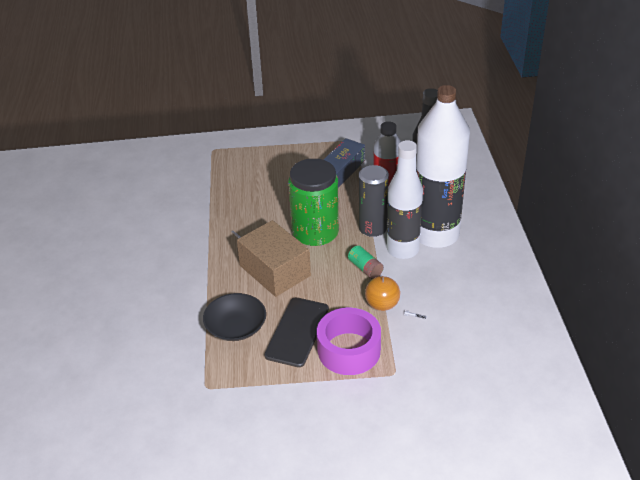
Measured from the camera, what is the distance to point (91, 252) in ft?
5.543

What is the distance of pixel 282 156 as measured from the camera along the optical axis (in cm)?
189.1

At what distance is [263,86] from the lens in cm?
365.1

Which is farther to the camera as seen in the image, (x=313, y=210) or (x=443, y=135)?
(x=313, y=210)

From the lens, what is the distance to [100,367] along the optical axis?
148.4 cm

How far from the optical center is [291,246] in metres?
1.588

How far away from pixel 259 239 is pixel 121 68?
2.402 metres

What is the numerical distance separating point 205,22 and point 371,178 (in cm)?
265.3

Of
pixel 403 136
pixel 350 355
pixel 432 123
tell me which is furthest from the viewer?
pixel 403 136

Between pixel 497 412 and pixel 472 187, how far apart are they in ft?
1.795

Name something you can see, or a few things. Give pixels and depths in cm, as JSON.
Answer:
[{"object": "box", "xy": [274, 258], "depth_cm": 156.7}, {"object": "bottle", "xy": [404, 205], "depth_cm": 156.9}]

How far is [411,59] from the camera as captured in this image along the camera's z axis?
3772 millimetres

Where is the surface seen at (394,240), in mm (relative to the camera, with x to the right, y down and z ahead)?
(133, 1, 1632)

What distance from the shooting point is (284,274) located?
157.2 centimetres

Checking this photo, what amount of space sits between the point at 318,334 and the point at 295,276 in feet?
0.550

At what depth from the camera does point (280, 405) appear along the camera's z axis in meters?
1.416

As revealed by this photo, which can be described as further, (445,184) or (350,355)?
(445,184)

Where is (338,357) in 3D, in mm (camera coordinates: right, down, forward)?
(29, 185, 1432)
